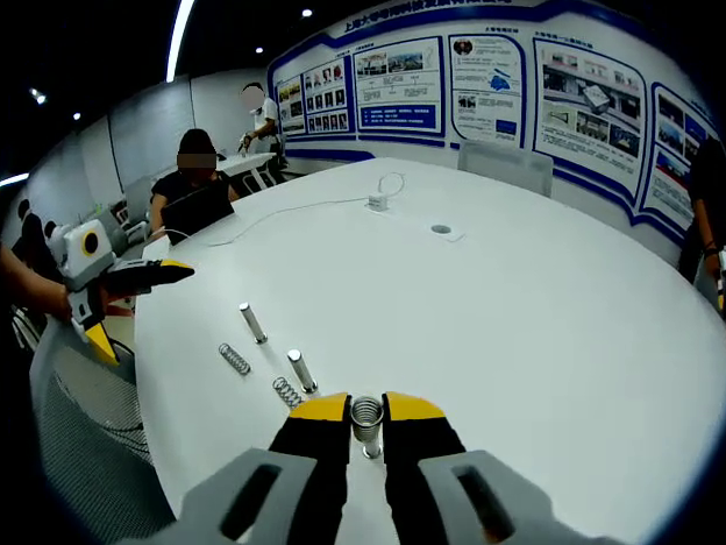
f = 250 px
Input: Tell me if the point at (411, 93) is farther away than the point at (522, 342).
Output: Yes
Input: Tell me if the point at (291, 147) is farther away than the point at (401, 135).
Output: Yes
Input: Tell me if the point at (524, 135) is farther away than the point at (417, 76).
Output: No
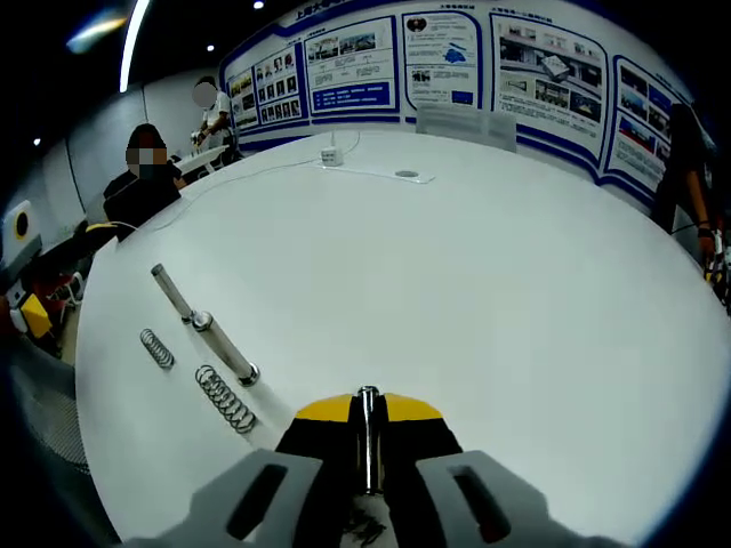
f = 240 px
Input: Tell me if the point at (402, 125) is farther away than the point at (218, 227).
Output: Yes
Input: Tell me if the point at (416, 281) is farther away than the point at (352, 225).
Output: No
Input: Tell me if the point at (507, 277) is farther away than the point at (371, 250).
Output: No
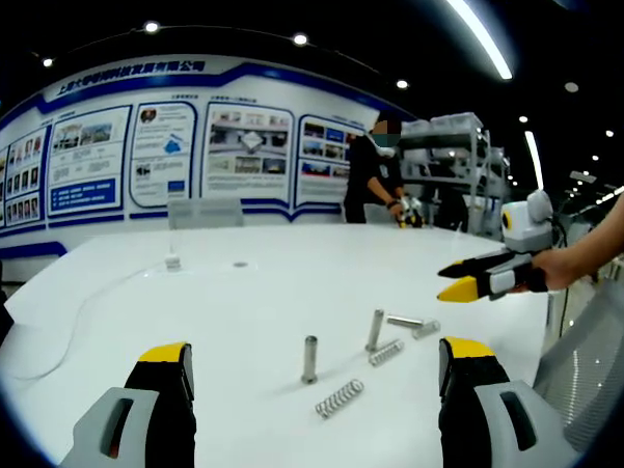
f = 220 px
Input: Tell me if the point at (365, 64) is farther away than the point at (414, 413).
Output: Yes
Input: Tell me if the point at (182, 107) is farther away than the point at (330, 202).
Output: No
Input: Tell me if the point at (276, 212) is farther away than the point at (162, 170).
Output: Yes
